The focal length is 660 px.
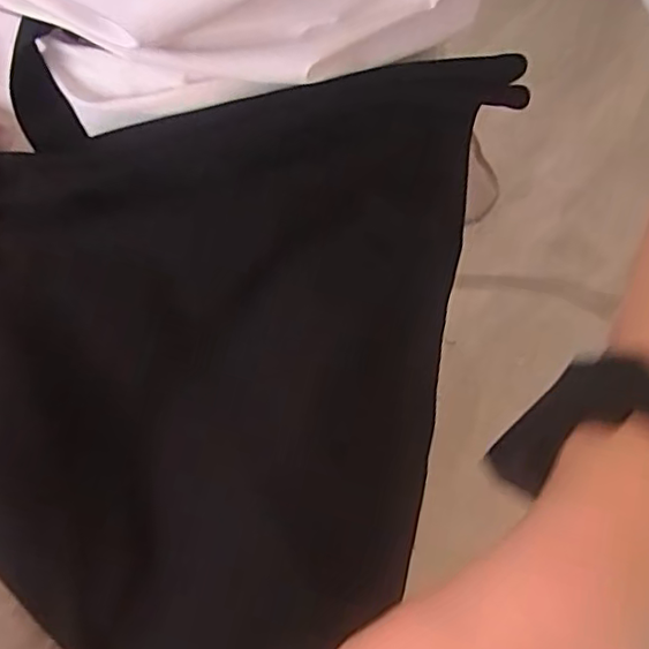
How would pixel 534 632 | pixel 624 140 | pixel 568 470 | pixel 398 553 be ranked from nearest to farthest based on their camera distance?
1. pixel 534 632
2. pixel 568 470
3. pixel 398 553
4. pixel 624 140

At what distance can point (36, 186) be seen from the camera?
0.345 meters

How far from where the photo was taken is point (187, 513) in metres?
0.372

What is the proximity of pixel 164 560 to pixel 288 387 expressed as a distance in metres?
0.121

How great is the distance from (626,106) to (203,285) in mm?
1108

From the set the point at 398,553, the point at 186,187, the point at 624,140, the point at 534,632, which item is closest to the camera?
the point at 534,632

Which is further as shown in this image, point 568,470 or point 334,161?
point 334,161

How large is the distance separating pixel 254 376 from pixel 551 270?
0.843m

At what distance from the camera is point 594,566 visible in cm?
24.6

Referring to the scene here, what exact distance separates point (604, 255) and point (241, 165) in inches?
34.52

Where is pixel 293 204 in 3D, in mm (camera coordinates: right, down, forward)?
(-19, -68, 372)

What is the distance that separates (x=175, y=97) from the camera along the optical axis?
0.349 m

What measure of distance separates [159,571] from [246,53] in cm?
29.2

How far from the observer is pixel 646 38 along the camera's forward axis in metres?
1.275

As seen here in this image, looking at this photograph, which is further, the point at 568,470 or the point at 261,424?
the point at 261,424

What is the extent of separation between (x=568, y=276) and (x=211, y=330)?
0.850 metres

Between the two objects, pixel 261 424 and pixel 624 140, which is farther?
pixel 624 140

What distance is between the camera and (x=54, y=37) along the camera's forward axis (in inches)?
13.50

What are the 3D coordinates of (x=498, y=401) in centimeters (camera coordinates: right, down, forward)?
(25.6, 11.4, 105.7)

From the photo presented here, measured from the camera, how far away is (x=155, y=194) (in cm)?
36.5

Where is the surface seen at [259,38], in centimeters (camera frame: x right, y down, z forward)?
(-3.6, -15.5, 34.7)

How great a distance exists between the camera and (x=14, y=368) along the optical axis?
1.164 ft

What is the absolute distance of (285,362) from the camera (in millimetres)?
381
